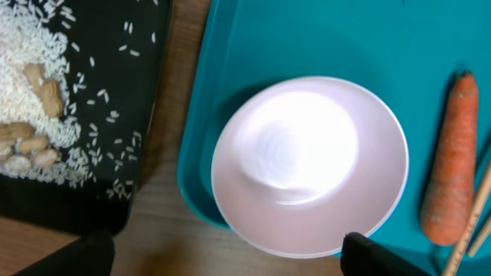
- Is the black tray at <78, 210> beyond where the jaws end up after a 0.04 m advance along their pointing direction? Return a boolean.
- True
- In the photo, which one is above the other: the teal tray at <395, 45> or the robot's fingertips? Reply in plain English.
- The teal tray at <395, 45> appears above the robot's fingertips in the photo.
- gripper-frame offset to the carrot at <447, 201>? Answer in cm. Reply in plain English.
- The fingertips will meet the carrot at <447, 201> after a gripper-frame move of 16 cm to the right, 5 cm down and 8 cm forward.
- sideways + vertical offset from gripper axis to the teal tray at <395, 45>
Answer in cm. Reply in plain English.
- The alignment correction needed for the teal tray at <395, 45> in gripper coordinates is 12 cm to the right and 6 cm up.
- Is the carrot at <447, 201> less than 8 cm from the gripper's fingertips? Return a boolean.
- False
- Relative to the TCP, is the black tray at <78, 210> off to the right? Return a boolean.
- False
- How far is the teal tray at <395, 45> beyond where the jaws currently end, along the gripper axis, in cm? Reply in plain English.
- The axial distance from the jaws to the teal tray at <395, 45> is 13 cm.
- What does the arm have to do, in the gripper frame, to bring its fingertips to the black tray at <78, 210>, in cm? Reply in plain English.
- In the end effector's frame, the offset from the fingertips to the black tray at <78, 210> is 12 cm to the left, 7 cm down and 10 cm forward.
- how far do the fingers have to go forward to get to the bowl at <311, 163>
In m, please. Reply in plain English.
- The along-axis distance from the fingertips to the bowl at <311, 163> works out to 0.10 m.
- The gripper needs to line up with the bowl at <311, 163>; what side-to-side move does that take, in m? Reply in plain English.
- To line the gripper up with the bowl at <311, 163>, it needs to move 0.06 m to the right.
